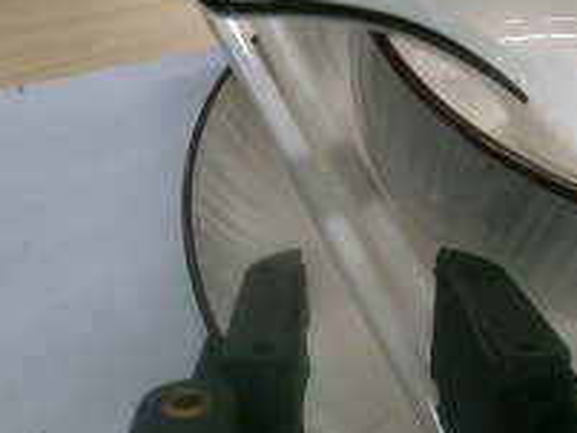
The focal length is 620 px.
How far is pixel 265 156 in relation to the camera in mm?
160

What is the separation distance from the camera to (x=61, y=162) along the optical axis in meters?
0.180

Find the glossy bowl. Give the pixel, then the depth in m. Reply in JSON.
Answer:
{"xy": [564, 207], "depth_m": 0.087}

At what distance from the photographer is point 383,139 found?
0.114 metres

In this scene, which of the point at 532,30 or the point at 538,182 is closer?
the point at 538,182

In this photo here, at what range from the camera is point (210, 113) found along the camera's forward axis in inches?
5.78

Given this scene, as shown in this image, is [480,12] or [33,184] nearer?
[480,12]

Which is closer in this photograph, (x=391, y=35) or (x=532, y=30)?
(x=391, y=35)

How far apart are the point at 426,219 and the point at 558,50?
90mm

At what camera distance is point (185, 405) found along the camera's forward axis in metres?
0.067

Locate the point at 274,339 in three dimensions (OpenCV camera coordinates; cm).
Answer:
(-0.2, 1.6, 7.7)

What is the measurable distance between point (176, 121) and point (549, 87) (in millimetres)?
105

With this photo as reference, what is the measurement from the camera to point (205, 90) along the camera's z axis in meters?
0.198

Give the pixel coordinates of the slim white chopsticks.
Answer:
(334, 222)

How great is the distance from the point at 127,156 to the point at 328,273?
0.072 meters

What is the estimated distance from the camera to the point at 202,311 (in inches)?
3.98

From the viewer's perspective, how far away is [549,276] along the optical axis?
98mm

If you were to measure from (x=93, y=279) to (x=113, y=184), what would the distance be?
0.030 meters

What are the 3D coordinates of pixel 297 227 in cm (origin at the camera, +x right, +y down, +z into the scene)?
(0.2, 0.3, 15.7)
